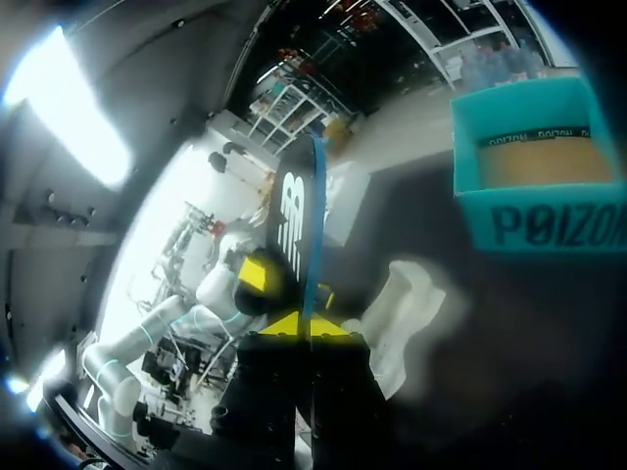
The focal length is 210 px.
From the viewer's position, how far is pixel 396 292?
31.8 centimetres

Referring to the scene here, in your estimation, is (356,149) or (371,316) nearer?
(371,316)

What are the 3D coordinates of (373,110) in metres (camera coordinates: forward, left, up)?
(3.146, -1.223, 2.337)

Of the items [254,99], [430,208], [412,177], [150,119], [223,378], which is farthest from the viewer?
[254,99]

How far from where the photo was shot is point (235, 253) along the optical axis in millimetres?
381

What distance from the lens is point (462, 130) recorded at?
0.286 m

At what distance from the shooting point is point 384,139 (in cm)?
236.0

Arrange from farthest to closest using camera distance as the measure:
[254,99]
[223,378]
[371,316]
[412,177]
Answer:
[254,99] > [223,378] > [412,177] > [371,316]

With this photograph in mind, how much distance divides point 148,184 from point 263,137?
121.86 inches

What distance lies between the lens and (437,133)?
62.38 inches

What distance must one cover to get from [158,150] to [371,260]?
519.7cm

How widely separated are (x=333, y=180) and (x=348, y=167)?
84 mm

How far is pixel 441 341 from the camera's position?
0.260 metres

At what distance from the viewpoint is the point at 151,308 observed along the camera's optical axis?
144.1 centimetres

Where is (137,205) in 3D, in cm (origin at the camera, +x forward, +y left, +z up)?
(336.6, 370.7, 70.3)

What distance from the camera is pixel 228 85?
3.483 meters

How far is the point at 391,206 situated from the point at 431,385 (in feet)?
1.494

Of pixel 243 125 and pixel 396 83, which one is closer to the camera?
pixel 396 83

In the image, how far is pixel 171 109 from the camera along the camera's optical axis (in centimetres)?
311.5

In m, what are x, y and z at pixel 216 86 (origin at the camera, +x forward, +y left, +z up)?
(3.401, 2.047, 3.384)

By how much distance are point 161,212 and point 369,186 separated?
451.9 centimetres

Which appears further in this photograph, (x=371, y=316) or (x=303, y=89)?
(x=303, y=89)

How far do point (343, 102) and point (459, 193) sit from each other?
3809mm
